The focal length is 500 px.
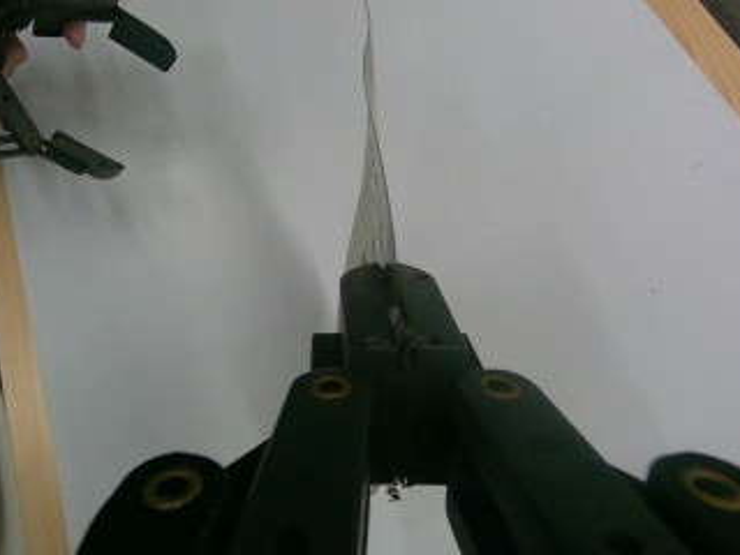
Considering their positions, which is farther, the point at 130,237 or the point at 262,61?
the point at 262,61

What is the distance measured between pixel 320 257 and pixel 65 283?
16.3 centimetres

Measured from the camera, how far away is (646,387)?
30.5cm

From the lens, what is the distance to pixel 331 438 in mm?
62

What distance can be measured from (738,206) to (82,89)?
466mm

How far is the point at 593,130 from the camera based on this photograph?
363 millimetres

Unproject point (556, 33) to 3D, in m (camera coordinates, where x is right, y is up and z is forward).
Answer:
(0.142, 0.187, 0.391)

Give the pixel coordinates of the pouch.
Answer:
(375,209)

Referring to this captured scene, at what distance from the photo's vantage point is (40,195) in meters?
0.33

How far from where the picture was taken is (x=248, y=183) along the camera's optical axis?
0.34 metres

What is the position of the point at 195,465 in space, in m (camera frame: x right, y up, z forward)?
(-0.021, -0.023, 0.059)

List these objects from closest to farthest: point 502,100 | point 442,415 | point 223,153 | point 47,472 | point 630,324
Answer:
point 442,415 → point 47,472 → point 630,324 → point 223,153 → point 502,100

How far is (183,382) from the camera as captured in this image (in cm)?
29.2

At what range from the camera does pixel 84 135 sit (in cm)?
34.3

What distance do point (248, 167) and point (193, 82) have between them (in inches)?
3.41

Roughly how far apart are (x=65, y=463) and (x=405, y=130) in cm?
29.9

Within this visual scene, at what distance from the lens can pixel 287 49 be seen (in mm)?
376

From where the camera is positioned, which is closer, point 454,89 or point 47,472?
point 47,472
